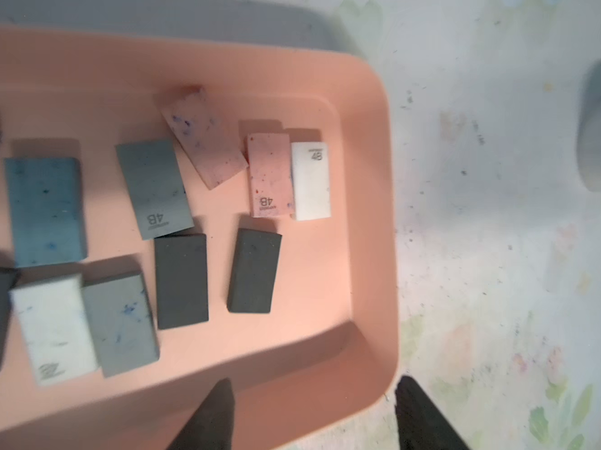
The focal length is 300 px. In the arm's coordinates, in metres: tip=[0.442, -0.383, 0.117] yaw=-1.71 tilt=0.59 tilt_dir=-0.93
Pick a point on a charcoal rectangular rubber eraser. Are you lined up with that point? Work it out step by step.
Charcoal rectangular rubber eraser: at (257, 248)
Where the gripper would land: (248, 294)
Error right in the picture ≈ 0.004 m
Error up in the picture ≈ 0.026 m
Picture right, in the arm's axes = (cos(yaw), sin(yaw)) = (cos(-1.71), sin(-1.71)) = (-0.139, -0.990)
Picture up, in the arm's axes = (-sin(yaw), cos(yaw)) = (0.990, -0.139)
Move = error right · picture right + error up · picture up = 0.004 · (-0.139, -0.990) + 0.026 · (0.990, -0.139) = (0.025, -0.008) m
Target = tip + move = (0.442, -0.383) + (0.025, -0.008) = (0.467, -0.391) m
Length of the move = √(0.025² + (-0.008)²) = 0.026 m
Lined up (within 0.02 m)? 0.026 ≥ 0.02, so no
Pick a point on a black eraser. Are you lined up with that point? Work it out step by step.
Black eraser: at (181, 251)
Where the gripper would land: (248, 294)
Error right in the picture ≈ -0.035 m
Error up in the picture ≈ 0.027 m
Picture right, in the arm's axes = (cos(yaw), sin(yaw)) = (cos(-1.71), sin(-1.71)) = (-0.139, -0.990)
Picture up, in the arm's axes = (-sin(yaw), cos(yaw)) = (0.990, -0.139)
Move = error right · picture right + error up · picture up = -0.035 · (-0.139, -0.990) + 0.027 · (0.990, -0.139) = (0.032, 0.031) m
Target = tip + move = (0.442, -0.383) + (0.032, 0.031) = (0.474, -0.352) m
Length of the move = √(0.032² + 0.031²) = 0.045 m
Lined up (within 0.02 m)? 0.045 ≥ 0.02, so no
